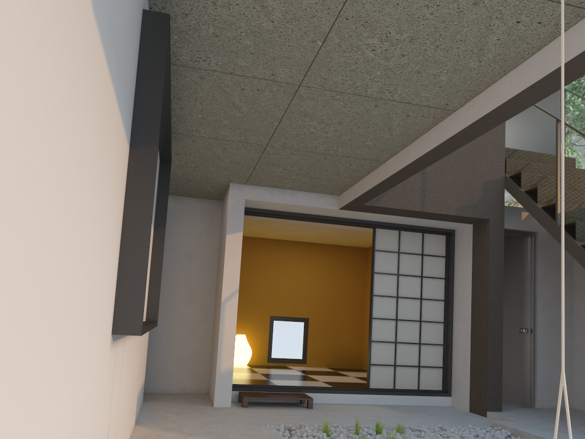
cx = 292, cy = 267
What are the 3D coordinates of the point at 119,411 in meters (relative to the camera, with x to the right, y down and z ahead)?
(-0.84, 0.70, 2.46)

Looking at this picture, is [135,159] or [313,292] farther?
[313,292]

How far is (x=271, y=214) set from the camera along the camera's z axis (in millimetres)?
5516

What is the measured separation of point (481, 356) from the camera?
526 cm

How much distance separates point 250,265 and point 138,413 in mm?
4236

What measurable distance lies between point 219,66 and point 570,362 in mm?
5149

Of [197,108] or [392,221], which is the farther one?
[392,221]

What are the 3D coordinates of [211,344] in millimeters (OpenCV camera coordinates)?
(-904, 870, 5643)

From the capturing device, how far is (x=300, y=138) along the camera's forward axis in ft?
12.1

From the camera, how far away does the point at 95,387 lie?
1.56m

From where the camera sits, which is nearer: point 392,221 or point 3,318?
point 3,318

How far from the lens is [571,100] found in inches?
351

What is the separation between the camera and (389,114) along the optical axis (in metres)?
3.20

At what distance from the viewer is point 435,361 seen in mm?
5869

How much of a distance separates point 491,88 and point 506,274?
11.4ft

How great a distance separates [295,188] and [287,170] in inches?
23.7

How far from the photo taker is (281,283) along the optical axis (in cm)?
830

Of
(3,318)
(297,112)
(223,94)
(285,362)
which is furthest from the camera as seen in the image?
(285,362)

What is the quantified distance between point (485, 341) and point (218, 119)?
3543 millimetres

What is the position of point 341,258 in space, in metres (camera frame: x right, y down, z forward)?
(0.83, -0.15, 8.58)

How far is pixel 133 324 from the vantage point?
1.88 meters

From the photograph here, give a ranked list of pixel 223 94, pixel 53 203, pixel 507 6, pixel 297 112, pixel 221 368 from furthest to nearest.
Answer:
pixel 221 368, pixel 297 112, pixel 223 94, pixel 507 6, pixel 53 203

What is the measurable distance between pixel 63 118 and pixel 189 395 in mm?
4836
